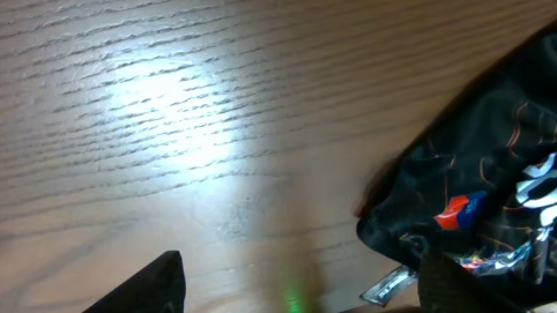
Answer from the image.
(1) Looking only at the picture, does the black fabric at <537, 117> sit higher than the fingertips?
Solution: Yes.
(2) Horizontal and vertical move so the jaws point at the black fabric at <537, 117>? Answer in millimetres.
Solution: The move is 127 mm right and 1 mm up.
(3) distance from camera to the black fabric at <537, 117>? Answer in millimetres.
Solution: It's 199 mm away.
